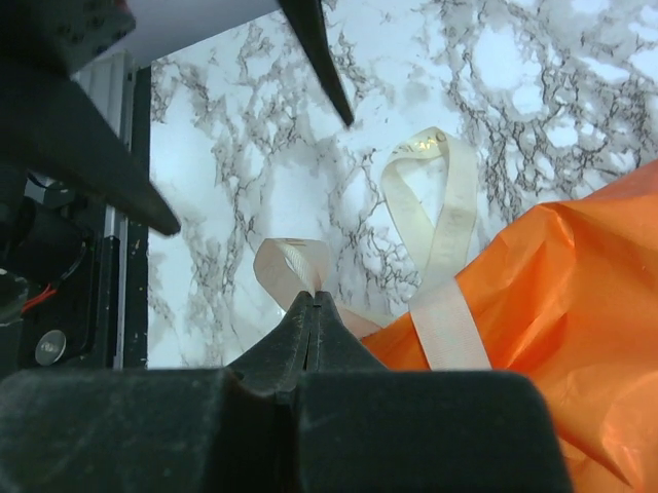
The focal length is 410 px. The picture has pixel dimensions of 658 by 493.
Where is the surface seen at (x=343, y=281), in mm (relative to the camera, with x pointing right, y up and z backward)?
(9, -25, -302)

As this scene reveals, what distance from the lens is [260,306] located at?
31.1cm

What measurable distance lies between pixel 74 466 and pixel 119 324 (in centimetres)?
36.3

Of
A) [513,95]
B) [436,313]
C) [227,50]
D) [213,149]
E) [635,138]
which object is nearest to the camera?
[436,313]

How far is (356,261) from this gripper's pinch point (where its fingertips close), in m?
0.16

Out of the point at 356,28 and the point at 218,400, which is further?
the point at 356,28

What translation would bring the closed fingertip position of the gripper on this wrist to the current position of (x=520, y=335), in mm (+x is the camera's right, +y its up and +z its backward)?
(100, -24, -51)

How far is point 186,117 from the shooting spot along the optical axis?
430mm

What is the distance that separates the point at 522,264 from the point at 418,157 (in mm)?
155

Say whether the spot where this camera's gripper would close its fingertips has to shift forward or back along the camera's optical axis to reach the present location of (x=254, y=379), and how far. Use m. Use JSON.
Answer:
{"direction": "back", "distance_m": 0.077}

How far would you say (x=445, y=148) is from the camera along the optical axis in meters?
0.33

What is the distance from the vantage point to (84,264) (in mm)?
368

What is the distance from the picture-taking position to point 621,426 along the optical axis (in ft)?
0.52

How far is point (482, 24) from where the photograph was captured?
375 millimetres

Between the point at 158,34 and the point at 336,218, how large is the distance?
37.5cm

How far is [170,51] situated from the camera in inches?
20.58

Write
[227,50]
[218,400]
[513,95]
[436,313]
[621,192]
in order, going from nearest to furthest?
[218,400] < [436,313] < [621,192] < [513,95] < [227,50]

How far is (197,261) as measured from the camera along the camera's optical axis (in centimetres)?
34.5

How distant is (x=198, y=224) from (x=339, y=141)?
147 mm

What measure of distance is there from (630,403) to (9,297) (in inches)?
18.96

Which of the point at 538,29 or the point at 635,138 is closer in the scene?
the point at 635,138

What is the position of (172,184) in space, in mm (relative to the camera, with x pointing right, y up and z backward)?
(-156, 63, -392)

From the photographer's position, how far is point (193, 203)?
0.37m

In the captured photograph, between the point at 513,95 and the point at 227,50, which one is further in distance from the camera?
the point at 227,50

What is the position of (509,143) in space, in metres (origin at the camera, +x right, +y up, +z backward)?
(0.139, 0.083, -0.315)

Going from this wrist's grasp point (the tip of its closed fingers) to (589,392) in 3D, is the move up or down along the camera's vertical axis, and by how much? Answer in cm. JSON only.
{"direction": "down", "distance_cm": 4.1}

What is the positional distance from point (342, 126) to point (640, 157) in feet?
0.75
